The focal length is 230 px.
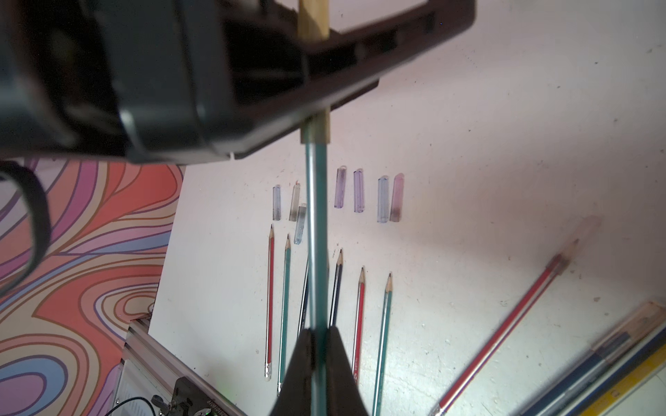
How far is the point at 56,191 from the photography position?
397mm

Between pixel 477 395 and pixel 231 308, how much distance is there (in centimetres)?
31.5

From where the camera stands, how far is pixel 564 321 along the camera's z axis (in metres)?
0.180

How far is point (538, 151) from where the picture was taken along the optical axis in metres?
0.210

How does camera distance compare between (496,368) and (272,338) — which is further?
(272,338)

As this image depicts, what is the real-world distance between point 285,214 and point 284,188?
3.9 centimetres

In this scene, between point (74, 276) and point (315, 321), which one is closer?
point (315, 321)

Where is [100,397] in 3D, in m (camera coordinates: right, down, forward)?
(-0.445, 0.357, 0.467)

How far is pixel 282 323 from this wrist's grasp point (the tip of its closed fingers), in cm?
23.1

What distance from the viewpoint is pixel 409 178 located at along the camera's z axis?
262 millimetres

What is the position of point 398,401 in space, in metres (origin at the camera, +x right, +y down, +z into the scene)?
(0.073, 0.174, 0.224)

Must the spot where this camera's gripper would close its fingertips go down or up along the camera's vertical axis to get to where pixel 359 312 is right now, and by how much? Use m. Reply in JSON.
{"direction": "down", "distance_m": 0.057}

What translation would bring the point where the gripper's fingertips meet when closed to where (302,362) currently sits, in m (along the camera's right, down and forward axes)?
(-0.007, -0.006, -0.023)

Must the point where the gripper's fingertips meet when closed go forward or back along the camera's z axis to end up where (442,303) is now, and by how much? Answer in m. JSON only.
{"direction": "forward", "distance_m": 0.127}

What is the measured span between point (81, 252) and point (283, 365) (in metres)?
0.431

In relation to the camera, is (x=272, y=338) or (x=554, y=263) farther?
(x=272, y=338)

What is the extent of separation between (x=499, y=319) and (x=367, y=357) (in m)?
0.129

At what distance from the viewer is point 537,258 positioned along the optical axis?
7.69 inches

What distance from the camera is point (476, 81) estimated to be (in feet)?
0.815

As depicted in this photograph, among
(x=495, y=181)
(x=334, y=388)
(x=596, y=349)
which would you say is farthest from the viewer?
(x=495, y=181)

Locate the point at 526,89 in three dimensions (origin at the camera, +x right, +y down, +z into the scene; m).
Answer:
(0.197, -0.106, 0.224)

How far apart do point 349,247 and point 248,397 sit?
231mm

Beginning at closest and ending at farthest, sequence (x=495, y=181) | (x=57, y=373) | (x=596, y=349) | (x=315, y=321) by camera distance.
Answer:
(x=315, y=321)
(x=596, y=349)
(x=495, y=181)
(x=57, y=373)

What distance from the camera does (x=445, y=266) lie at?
227 mm

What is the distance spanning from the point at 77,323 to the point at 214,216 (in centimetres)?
31.9

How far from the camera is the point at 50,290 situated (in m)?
0.402

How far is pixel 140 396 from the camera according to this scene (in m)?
0.420
